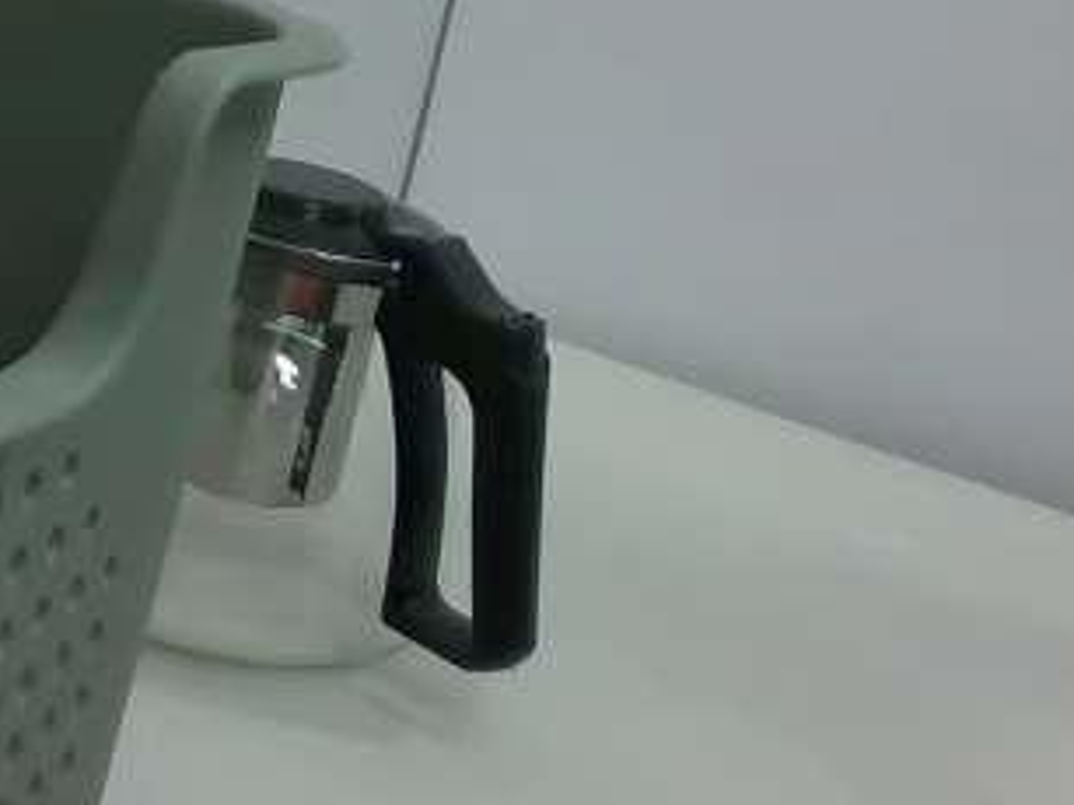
The span of the black handle along its longest direction is 10.8 centimeters.
